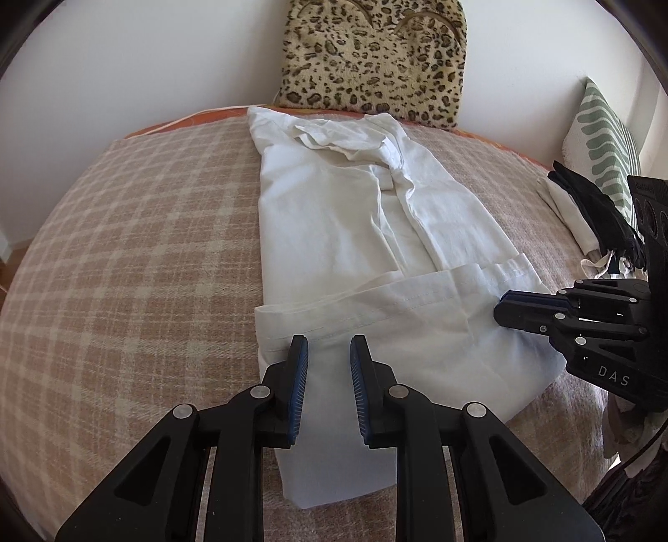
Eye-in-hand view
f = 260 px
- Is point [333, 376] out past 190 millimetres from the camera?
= No
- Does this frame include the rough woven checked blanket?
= Yes
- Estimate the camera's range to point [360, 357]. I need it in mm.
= 99
